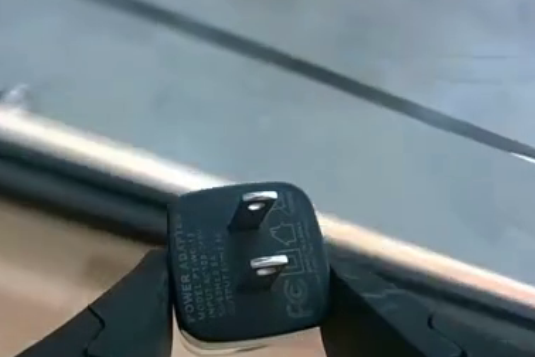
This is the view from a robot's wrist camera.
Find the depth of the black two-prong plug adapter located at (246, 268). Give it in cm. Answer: 9.0cm, roughly.
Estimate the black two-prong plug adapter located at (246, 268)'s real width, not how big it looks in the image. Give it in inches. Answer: It's about 1.2in across.
